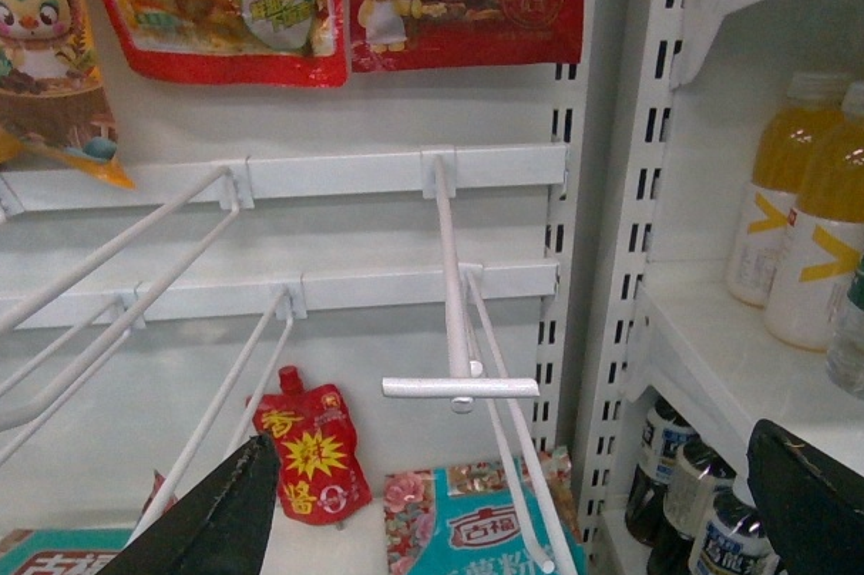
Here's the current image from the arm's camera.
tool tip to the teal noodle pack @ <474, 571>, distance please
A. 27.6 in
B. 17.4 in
B

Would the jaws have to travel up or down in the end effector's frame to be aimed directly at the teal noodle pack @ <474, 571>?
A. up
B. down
B

